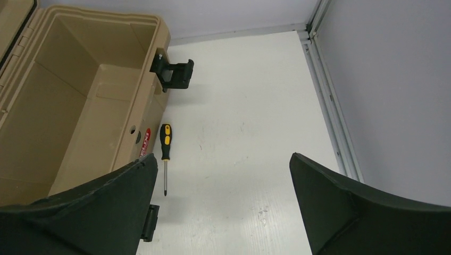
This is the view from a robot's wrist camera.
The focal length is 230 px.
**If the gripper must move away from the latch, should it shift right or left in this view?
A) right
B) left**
A

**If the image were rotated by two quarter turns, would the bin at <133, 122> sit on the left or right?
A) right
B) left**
A

